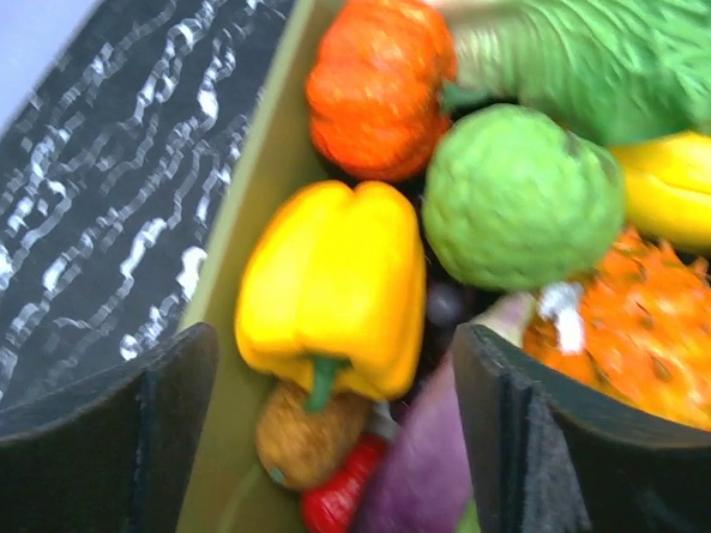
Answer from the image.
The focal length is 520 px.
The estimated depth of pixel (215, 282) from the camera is 19 centimeters.
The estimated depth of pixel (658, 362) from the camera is 19 centimeters.
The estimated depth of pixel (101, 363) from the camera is 39 centimeters.
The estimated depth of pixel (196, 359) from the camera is 13 centimeters.
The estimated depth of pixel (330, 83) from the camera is 20 centimeters.
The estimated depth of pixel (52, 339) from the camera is 41 centimeters.
